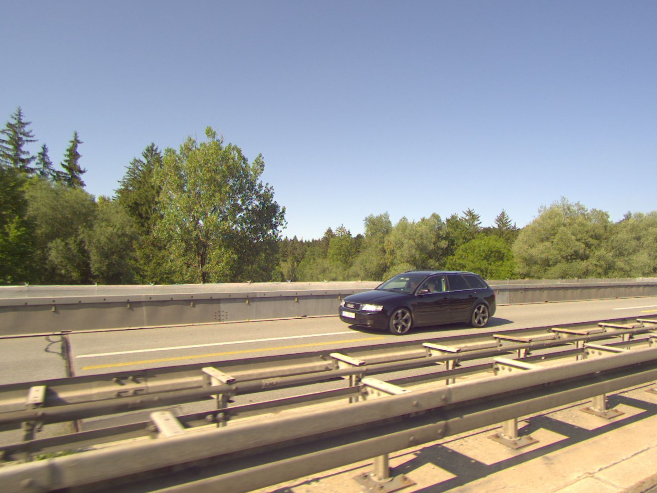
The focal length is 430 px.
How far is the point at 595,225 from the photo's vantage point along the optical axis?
60.2 meters

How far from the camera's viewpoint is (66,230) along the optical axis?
29.2 metres

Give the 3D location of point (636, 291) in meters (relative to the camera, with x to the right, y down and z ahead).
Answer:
(16.02, 2.29, 23.28)

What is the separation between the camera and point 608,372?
3.66 m

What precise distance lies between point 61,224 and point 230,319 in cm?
2432

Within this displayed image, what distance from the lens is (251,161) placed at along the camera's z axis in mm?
47169

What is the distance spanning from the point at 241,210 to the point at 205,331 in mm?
38788

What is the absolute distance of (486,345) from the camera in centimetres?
517

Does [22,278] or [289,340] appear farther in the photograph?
[22,278]

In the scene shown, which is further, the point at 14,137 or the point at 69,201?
the point at 14,137

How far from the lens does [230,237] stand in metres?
41.5

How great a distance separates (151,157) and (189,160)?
1478 cm

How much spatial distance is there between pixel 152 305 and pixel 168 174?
3415 centimetres

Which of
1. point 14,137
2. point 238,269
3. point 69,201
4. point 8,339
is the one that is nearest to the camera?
point 8,339

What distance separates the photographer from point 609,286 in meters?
22.1

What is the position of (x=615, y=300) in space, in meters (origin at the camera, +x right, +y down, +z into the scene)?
(11.73, 2.14, 18.23)

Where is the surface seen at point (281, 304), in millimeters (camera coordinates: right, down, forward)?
(-1325, 1573, 12014)

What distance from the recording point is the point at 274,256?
48.6 m

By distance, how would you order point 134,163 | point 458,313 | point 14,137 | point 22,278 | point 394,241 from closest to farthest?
point 458,313, point 22,278, point 14,137, point 134,163, point 394,241

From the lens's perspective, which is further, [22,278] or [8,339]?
[22,278]

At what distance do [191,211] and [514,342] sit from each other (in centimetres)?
4092

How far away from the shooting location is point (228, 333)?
8.91m

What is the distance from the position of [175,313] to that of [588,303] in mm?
15095
